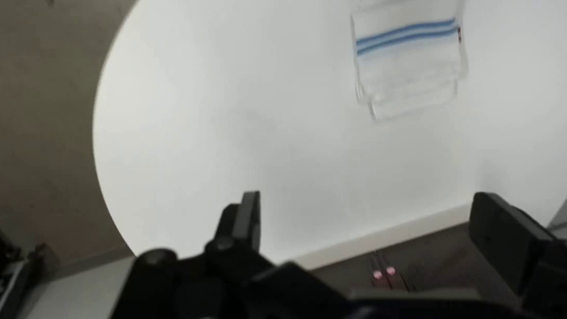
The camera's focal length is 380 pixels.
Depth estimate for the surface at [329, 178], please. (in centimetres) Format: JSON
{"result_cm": 71.0}
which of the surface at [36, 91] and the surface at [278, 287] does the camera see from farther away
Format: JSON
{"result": "surface at [36, 91]"}
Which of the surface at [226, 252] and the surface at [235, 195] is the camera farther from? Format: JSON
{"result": "surface at [235, 195]"}
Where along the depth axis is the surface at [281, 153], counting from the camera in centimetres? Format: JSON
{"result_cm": 68.2}
